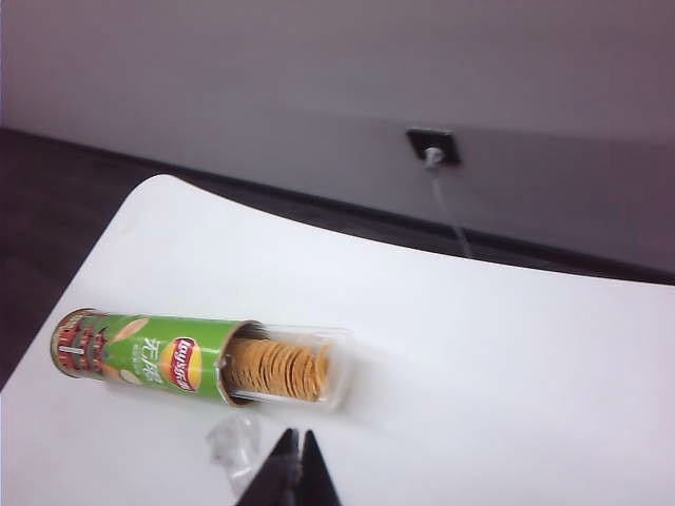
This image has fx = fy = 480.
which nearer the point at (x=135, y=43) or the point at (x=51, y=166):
point at (x=135, y=43)
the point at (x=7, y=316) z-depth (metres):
1.84
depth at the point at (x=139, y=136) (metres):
1.67
